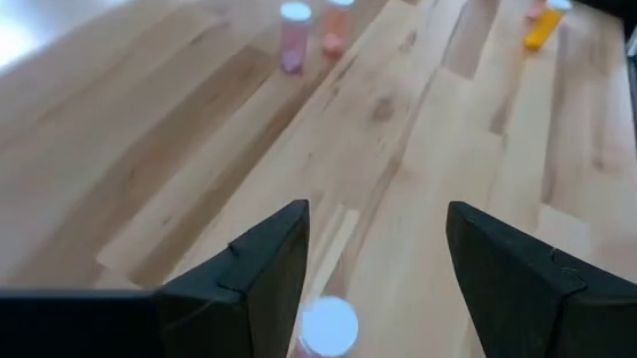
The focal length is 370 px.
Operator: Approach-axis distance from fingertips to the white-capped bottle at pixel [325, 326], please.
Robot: 0.034 m.
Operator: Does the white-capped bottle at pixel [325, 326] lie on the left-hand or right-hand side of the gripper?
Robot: Left.
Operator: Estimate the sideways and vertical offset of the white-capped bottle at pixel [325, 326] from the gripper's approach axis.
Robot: Left: 0.022 m, then down: 0.074 m.
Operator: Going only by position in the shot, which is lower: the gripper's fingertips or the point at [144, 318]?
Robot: The point at [144, 318].
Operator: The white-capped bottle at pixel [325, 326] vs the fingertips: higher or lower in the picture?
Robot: Lower.
